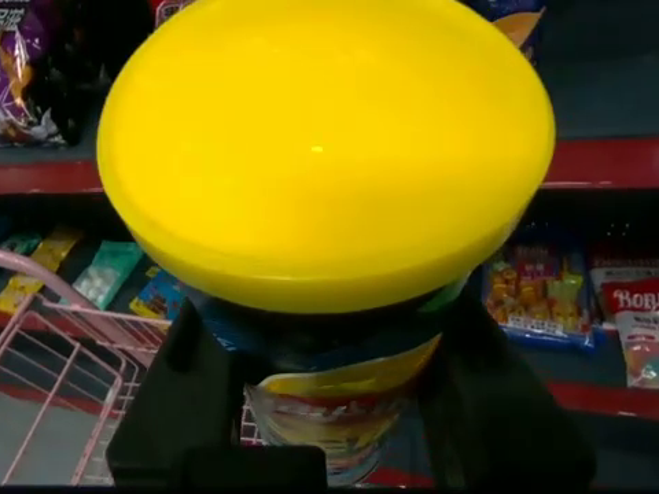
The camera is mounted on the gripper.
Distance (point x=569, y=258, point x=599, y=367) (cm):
18
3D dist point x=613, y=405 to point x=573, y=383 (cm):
6
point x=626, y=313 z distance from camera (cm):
69
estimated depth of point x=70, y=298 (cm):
59
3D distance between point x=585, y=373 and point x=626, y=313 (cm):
11
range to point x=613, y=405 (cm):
65
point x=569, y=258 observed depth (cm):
76
